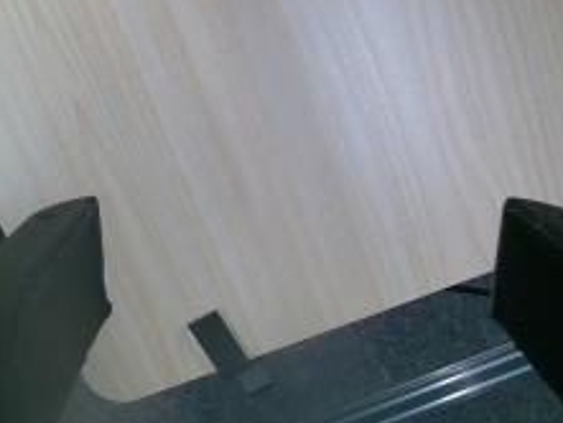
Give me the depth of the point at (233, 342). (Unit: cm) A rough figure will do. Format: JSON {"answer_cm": 34}
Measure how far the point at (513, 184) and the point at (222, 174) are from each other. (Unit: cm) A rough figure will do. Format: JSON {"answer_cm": 17}
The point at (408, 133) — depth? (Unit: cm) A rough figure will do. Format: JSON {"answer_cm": 31}
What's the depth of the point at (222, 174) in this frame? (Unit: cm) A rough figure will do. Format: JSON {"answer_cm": 31}
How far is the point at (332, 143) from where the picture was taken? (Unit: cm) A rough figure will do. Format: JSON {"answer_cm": 31}
